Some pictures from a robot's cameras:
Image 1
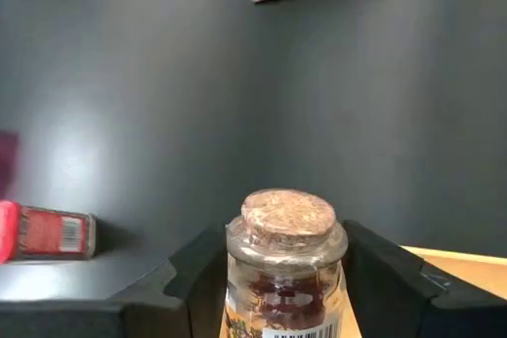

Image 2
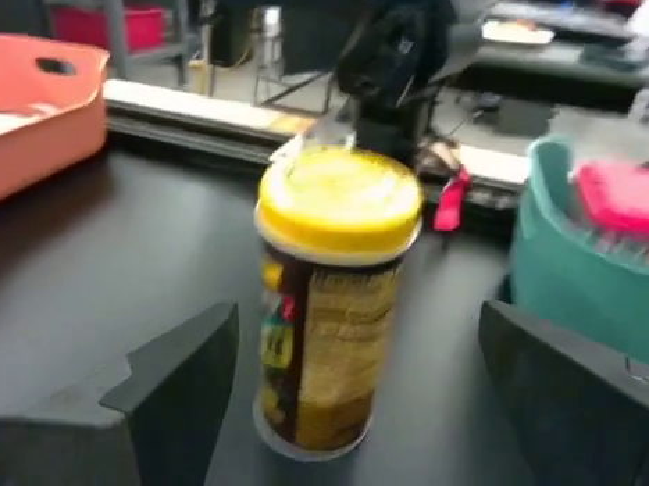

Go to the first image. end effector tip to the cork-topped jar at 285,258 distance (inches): 0.9
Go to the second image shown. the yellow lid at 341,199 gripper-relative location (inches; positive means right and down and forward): [-0.2, -0.9, 1.0]
